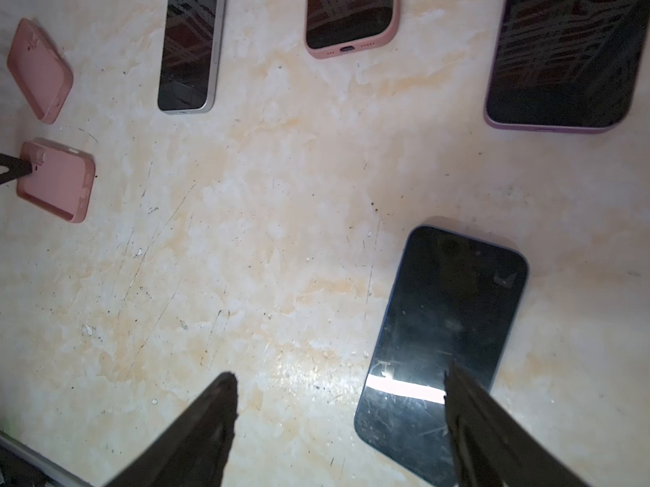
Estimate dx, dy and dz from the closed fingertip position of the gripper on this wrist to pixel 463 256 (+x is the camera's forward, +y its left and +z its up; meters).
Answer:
(0.066, -0.080, 0.041)

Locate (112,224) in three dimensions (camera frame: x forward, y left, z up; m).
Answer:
(0.323, 0.239, 0.021)

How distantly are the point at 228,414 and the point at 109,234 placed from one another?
1.050 feet

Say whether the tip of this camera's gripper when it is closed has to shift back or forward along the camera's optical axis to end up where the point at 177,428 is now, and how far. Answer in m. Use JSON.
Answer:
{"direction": "back", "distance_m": 0.024}

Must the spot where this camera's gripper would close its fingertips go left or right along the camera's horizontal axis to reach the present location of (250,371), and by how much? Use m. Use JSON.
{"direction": "left", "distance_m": 0.067}

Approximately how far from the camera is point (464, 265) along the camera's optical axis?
0.161 meters

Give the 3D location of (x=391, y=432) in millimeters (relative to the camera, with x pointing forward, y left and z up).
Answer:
(180, -44, -117)

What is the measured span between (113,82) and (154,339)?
0.281m

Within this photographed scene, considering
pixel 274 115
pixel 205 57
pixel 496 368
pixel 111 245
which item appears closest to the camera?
pixel 496 368

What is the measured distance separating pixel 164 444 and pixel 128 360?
299 millimetres

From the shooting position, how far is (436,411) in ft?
0.551

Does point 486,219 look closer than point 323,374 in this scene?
Yes

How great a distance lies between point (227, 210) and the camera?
253 millimetres

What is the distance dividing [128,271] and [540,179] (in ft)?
1.239

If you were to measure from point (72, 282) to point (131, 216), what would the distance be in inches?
4.97

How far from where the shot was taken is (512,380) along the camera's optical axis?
158mm

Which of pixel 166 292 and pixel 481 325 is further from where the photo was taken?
pixel 166 292

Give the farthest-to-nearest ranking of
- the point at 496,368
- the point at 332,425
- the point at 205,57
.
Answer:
1. the point at 205,57
2. the point at 332,425
3. the point at 496,368

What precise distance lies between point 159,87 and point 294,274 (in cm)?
24.7

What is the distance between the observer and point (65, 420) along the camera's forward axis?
34.7 cm

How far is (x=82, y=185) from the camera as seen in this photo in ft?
1.135

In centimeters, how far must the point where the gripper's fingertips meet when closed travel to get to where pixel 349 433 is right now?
13.3

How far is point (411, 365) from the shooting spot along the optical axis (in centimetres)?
17.4

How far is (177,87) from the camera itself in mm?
275

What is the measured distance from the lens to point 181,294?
10.79 inches

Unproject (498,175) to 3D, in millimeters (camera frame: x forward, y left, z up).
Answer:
(164, -109, 40)

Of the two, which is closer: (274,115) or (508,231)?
(508,231)
